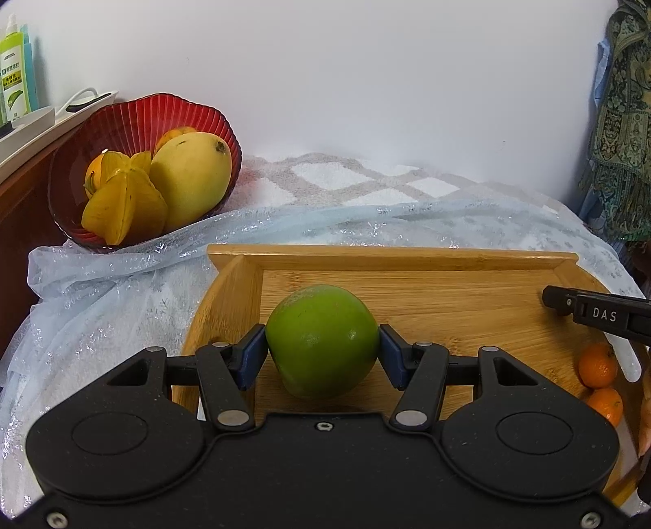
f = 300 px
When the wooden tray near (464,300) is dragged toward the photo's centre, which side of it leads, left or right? Left.
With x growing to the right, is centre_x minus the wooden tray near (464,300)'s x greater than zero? No.
